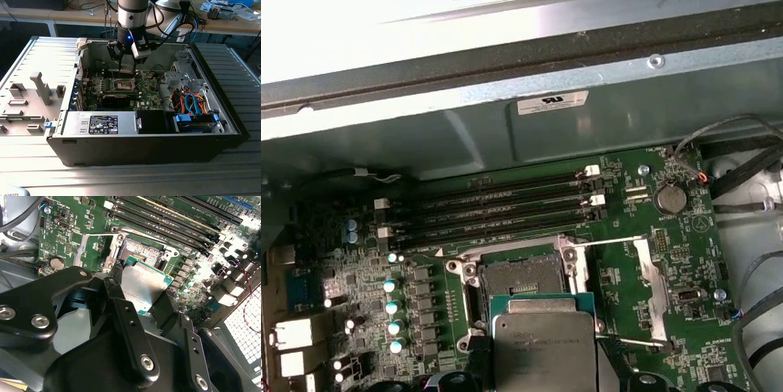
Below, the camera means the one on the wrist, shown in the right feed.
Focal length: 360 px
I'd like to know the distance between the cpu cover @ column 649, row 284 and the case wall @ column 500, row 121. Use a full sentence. Taking depth into account, the cpu cover @ column 649, row 284 and the case wall @ column 500, row 121 are 16 cm apart.
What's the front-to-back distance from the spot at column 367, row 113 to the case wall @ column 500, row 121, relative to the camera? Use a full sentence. The depth of the case wall @ column 500, row 121 exceeds that of the spot at column 367, row 113 by 5 cm.
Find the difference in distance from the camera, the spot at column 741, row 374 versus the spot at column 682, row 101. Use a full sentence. The spot at column 741, row 374 sits deeper in the scene than the spot at column 682, row 101, by 7 cm.
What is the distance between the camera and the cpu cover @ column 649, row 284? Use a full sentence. The camera depth at the cpu cover @ column 649, row 284 is 25 cm.
